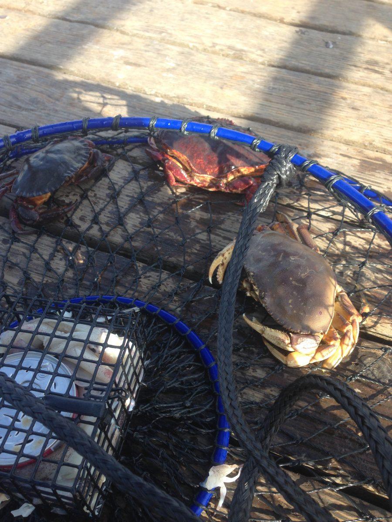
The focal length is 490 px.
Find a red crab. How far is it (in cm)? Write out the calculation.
Position in the image: (208, 160)
Opposite edges: (149, 146), (261, 174)
Apparent size = √((261 − 149)² + (174 − 146)²) = 115 px
True size ≈ 16.1 cm
Depth = focal length × true size / apparent size = 490 × 16.1 / 115 = 68.6 cm
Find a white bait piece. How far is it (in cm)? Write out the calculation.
Position in the image: (220, 479)
Opposite edges: (217, 506), (232, 464)
Apparent size = √((232 − 217)² + (506 − 464)²) = 45 px
True size ≈ 4.4 cm
Depth = focal length × true size / apparent size = 490 × 4.4 / 45 = 47.9 cm
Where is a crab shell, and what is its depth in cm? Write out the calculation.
Position in the image: (295, 296)
Opposite edges: (256, 230), (337, 363)
Apparent size = √((337 − 256)² + (363 − 230)²) = 156 px
True size ≈ 18.0 cm
Depth = focal length × true size / apparent size = 490 × 18.0 / 156 = 56.5 cm
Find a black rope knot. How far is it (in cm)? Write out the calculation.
Position in the image: (280, 165)
Opposite edges: (274, 184), (287, 145)
Apparent size = √((287 − 274)² + (184 − 145)²) = 41 px
True size ≈ 4.7 cm
Depth = focal length × true size / apparent size = 490 × 4.7 / 41 = 56.2 cm
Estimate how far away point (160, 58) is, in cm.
86.6
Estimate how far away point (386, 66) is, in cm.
85.5
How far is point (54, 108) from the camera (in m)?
0.790
